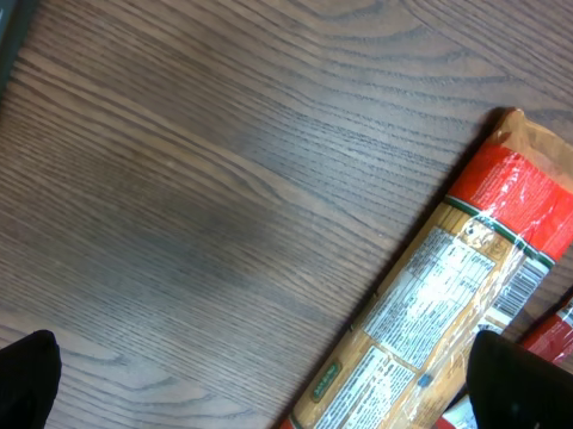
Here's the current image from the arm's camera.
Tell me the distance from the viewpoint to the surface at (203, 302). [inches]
Approximately 10.3 inches.
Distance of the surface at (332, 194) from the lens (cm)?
Approximately 25.8 centimeters.
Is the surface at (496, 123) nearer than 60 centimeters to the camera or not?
Yes.
